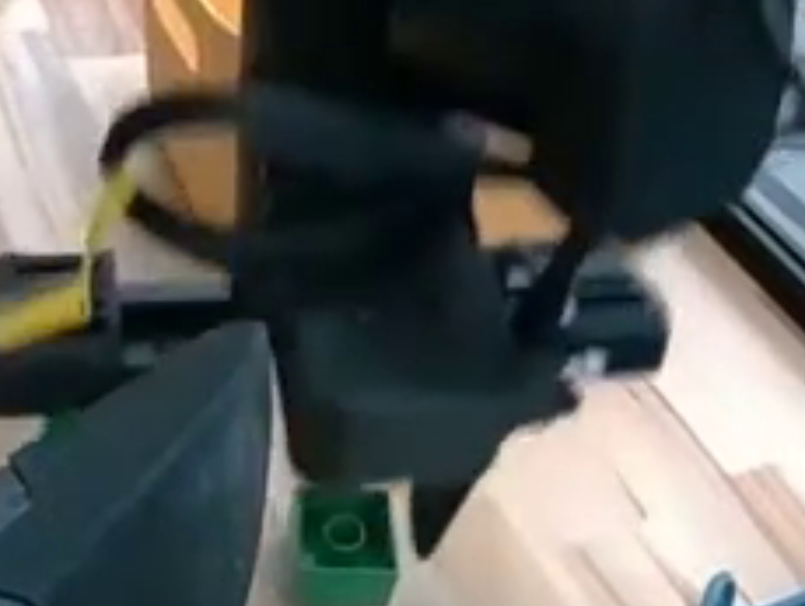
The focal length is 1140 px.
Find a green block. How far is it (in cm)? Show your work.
Pixel: (341, 544)
Edges: (295, 549), (397, 549)
Span in the image = 397 - 295 = 102 px
True span ~ 3.2 cm
Distance = focal length * true span / span in the image = 1140 * 3.2 / 102 = 35.8 cm
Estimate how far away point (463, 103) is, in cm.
22.3
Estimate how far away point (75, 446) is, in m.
0.077
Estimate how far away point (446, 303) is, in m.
0.233
